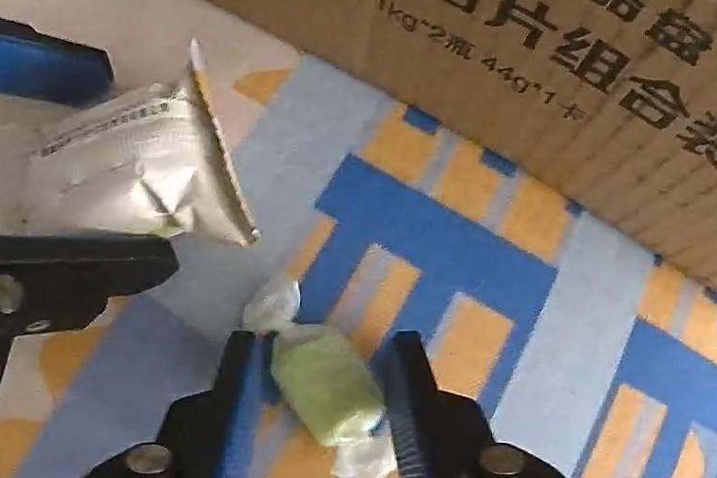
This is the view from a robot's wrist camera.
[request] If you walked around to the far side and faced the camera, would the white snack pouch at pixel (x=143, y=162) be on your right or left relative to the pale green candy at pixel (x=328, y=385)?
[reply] right
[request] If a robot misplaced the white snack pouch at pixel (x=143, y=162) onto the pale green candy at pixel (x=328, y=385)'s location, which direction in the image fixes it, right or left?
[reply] left
